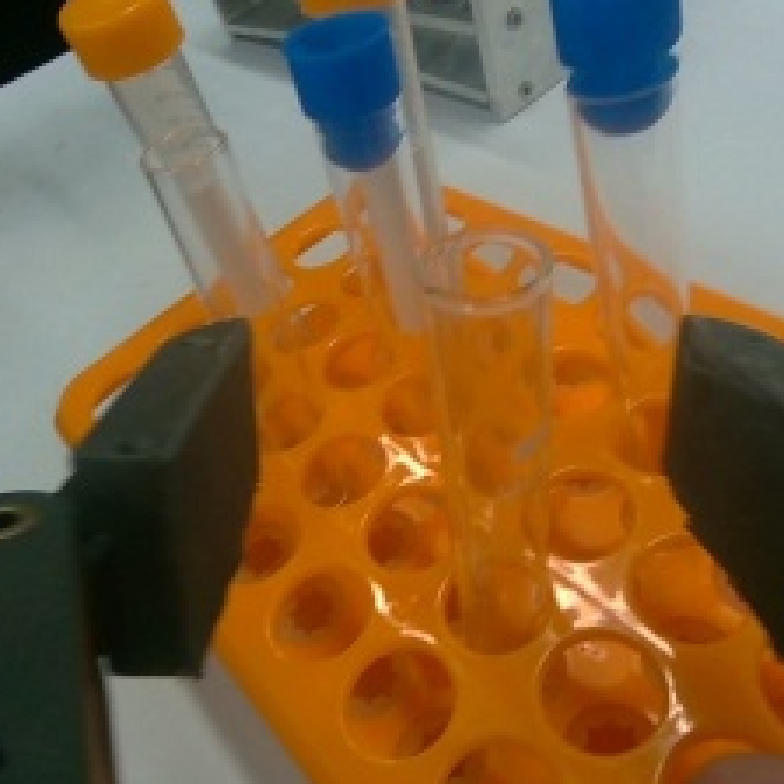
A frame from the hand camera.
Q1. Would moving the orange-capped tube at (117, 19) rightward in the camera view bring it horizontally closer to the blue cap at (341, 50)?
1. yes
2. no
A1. 1.

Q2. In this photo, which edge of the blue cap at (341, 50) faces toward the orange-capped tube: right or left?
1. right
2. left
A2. 2.

